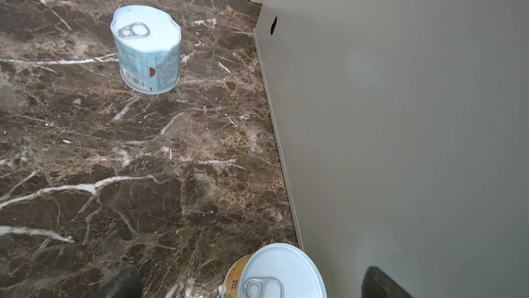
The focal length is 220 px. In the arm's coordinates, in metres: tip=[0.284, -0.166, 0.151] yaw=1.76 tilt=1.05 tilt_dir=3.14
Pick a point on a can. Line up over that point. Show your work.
Can: at (147, 33)
Spot straight below the gripper: (200, 294)
Offset right in the image: about -0.094 m
Offset up in the image: about 0.238 m
Image right, in the arm's axes = (cos(yaw), sin(yaw)) = (cos(1.76), sin(1.76)) = (-0.188, 0.982)
Image up, in the arm's axes = (-sin(yaw), cos(yaw)) = (-0.982, -0.188)
Move = offset right * image right + offset up * image up = -0.094 * (-0.188, 0.982) + 0.238 * (-0.982, -0.188) = (-0.216, -0.137) m
New position = tip + move = (0.284, -0.166) + (-0.216, -0.137) = (0.068, -0.303) m
Length of the move = sqrt((-0.216)^2 + (-0.137)^2) = 0.256 m
Lined up before moving (within 0.02 m)? 0.256 >= 0.02, so no
